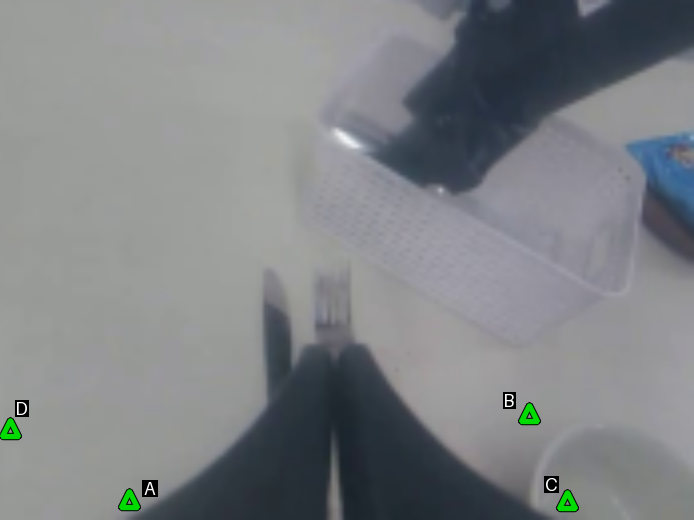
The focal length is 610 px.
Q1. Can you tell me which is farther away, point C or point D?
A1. point C

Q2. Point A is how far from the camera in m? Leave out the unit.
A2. 0.311

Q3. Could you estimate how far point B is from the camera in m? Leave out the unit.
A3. 0.422

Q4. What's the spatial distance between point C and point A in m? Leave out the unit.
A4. 0.259

